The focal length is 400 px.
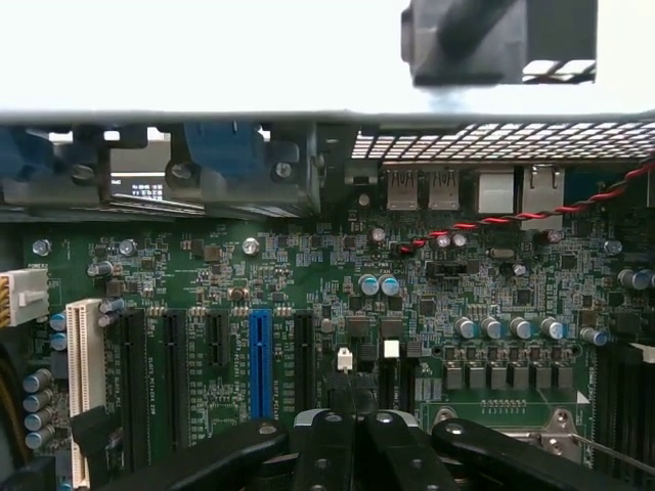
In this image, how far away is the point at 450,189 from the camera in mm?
173

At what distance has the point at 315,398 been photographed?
193mm

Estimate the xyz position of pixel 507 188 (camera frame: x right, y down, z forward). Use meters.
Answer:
(0.072, -0.025, 0.161)

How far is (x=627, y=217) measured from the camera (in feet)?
0.62

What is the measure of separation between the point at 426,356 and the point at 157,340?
0.13 metres

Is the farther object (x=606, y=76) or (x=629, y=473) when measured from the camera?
(x=629, y=473)

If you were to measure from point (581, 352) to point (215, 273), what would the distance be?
0.18m

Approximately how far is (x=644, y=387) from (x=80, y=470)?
0.870 feet

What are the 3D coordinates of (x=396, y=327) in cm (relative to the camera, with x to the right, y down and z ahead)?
(3.2, 3.5, 18.5)

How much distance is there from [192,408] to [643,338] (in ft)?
0.72

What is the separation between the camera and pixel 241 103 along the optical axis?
0.04 metres

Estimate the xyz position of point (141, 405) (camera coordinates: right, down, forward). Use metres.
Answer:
(-0.089, 0.074, 0.192)

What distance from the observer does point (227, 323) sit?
0.19 metres

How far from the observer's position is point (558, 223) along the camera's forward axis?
6.28 inches

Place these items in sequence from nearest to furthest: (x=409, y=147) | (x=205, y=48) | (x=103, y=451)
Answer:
(x=205, y=48) → (x=409, y=147) → (x=103, y=451)

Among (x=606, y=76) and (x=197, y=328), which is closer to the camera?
(x=606, y=76)

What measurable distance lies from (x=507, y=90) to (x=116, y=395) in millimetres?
215

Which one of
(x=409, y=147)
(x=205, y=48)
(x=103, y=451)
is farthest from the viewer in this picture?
(x=103, y=451)

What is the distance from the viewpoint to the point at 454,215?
18.8cm

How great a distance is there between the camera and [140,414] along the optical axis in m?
0.19

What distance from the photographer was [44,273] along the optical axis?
190 millimetres

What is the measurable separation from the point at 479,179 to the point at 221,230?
0.381 ft

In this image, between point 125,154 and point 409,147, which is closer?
point 409,147
